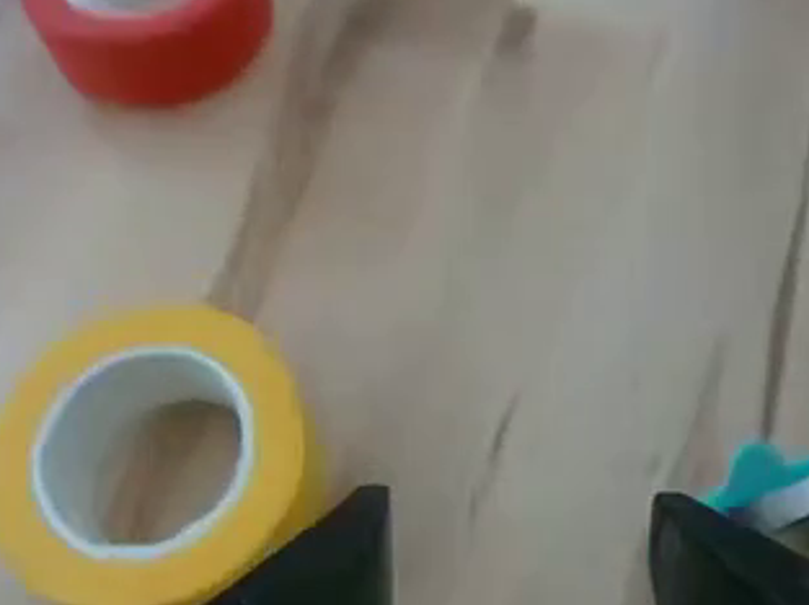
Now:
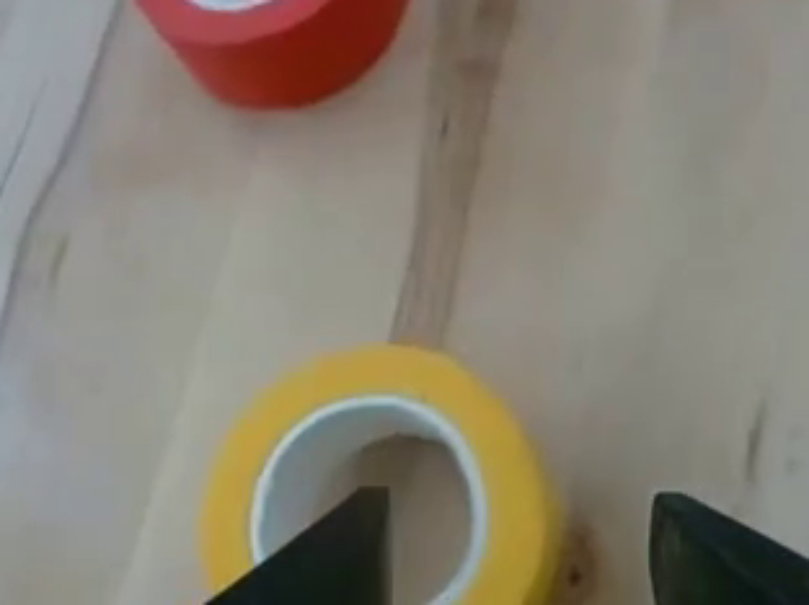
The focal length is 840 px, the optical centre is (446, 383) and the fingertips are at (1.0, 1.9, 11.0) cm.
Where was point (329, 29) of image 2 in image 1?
[191, 46]
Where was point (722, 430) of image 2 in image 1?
[476, 419]
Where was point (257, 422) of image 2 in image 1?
[54, 363]
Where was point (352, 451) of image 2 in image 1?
[147, 408]
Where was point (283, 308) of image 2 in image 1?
[105, 281]
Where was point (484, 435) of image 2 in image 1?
[265, 393]
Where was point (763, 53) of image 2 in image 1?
[555, 126]
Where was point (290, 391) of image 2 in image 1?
[94, 335]
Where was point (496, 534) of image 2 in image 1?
[258, 476]
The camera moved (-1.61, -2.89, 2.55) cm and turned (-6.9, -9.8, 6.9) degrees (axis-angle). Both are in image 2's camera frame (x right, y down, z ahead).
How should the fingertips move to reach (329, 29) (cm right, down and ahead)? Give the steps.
In image 1: (191, 46)
Lens distortion: small
With the camera's turn undone = (191, 46) rotated by (6.9, 9.8, -6.9) degrees = (287, -35)
Parallax in y = -35 - 29 = -64 px
Pixels from centre = -35 - 383 = -418 px
Depth = (focal length * move down - pixels from centre * move ahead) / parallax = (840 * (-2.89) - (-418) * 2.55) / (-64) = (-2427.6 - (-1065.9)) / (-64) = -1361.7 / (-64) = 21.3 cm
Right of the camera = (x - centre x) * depth / focal length = (329 - 446) * 21.3 / 840 = -3.0 cm
Down from the camera = (y - centre y) * depth / focal length = (29 - 383) * 21.3 / 840 = -9.0 cm
From the fingertips = (right, down, depth) - fingertips = (-3.0, -9.0, 21.3) - (1.0, 1.9, 11.0) = (-4.0, -10.9, 10.3) cm
Between the fingers? no
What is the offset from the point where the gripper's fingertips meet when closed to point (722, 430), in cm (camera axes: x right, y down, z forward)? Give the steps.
In image 1: (476, 419)
Lens distortion: small
With the camera's turn undone = (476, 419) rotated by (6.9, 9.8, -6.9) degrees = (620, 305)
Parallax in y = 305 - 430 = -125 px
Pixels from centre = 305 - 383 = -78 px
Depth = (focal length * move down - pixels from centre * move ahead) / parallax = (840 * (-2.89) - (-78) * 2.55) / (-125) = (-2427.6 - (-198.9)) / (-125) = -2228.7 / (-125) = 17.8 cm
Right of the camera = (x - centre x) * depth / focal length = (722 - 446) * 17.8 / 840 = 5.8 cm
Down from the camera = (y - centre y) * depth / focal length = (430 - 383) * 17.8 / 840 = 1.0 cm
From the fingertips = (right, down, depth) - fingertips = (5.8, 1.0, 17.8) - (1.0, 1.9, 11.0) = (4.8, -0.9, 6.8) cm
Between the fingers? no
